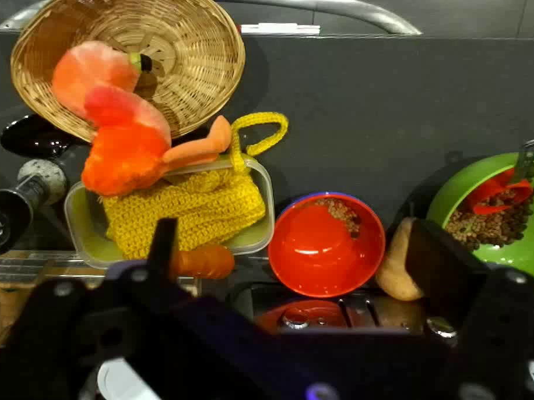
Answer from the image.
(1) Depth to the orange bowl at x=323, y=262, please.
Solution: About 56.3 cm.
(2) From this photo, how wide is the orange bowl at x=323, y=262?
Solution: About 13.7 cm.
